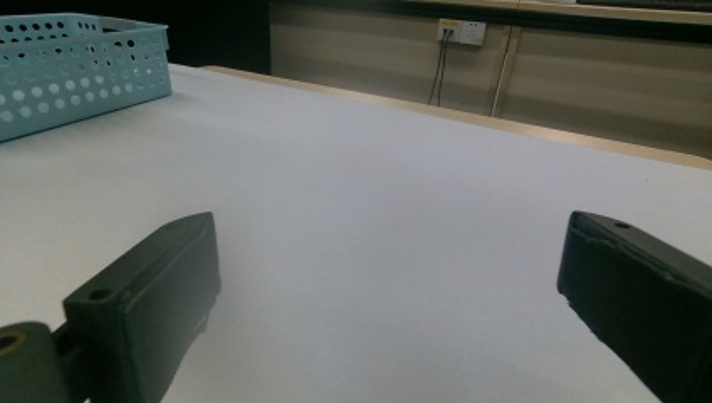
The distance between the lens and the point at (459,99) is 146.7cm.
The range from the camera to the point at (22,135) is 35.0cm.
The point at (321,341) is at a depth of 17.5cm.
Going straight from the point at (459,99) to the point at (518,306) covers 139.1cm.
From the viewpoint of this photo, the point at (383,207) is 27.3cm away.
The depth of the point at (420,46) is 143.5cm.
